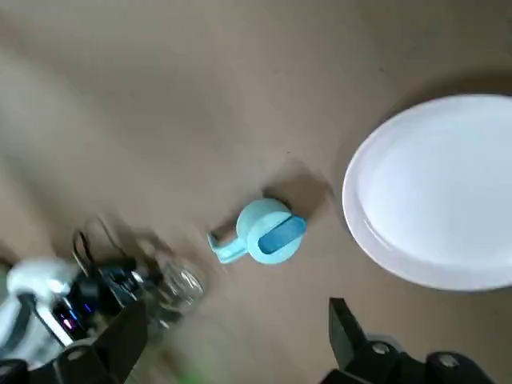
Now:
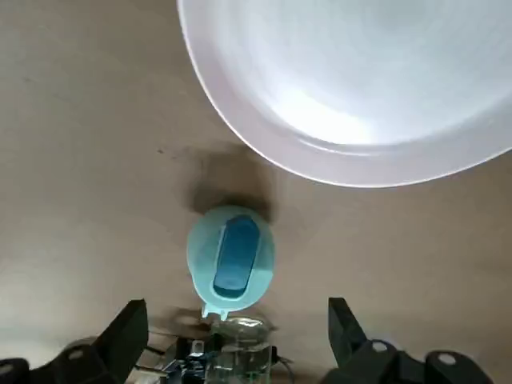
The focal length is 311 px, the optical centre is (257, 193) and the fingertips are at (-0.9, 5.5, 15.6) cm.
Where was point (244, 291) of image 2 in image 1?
[271, 253]
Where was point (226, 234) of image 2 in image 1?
[289, 218]
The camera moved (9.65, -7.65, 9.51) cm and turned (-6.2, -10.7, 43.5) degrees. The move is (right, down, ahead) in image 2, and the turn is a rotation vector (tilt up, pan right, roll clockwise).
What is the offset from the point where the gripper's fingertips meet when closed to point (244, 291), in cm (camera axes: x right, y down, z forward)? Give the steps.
Same point in image 1: (271, 253)
Lens distortion: small
Without the rotation = (271, 253) rotated by (6.2, 10.7, -43.5) degrees = (351, 175)
Shift in y = 175 - 291 = -116 px
Pixels from centre = 175 - 193 = -18 px
Depth = (focal length · move down - pixels from centre · move ahead) / shift = (311 · (-7.65) - (-18) · 9.51) / (-116) = (-2379.15 - (-171.18)) / (-116) = -2207.97 / (-116) = 19.0 cm
Right of the camera = (x - centre x) · depth / focal length = (244 - 257) · 19.0 / 311 = -0.8 cm
Down from the camera = (y - centre y) · depth / focal length = (291 - 193) · 19.0 / 311 = 6.0 cm
Offset = (right, down, depth) - fingertips = (-0.8, 6.0, 19.0) - (-0.9, 5.5, 15.6) = (0.1, 0.5, 3.4) cm
Would closing now pinch that exact spot? no
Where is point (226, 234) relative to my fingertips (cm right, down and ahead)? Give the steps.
Same point in image 1: (289, 218)
Lens distortion: small
Without the rotation = (289, 218) rotated by (6.2, 10.7, -43.5) degrees = (341, 136)
Shift in x = 341 - 226 = 115 px
Pixels from centre = 341 - 257 = 84 px
Depth = (focal length · move right - pixels from centre · move ahead) / shift = (311 · 9.65 - 84 · 9.51) / 115 = (3001.15 - 798.84) / 115 = 2202.31 / 115 = 19.2 cm
Right of the camera = (x - centre x) · depth / focal length = (226 - 257) · 19.2 / 311 = -1.9 cm
Down from the camera = (y - centre y) · depth / focal length = (234 - 193) · 19.2 / 311 = 2.5 cm
Offset = (right, down, depth) - fingertips = (-1.9, 2.5, 19.2) - (-0.9, 5.5, 15.6) = (-1.0, -3.0, 3.6) cm
Would closing now pinch that exact spot? no
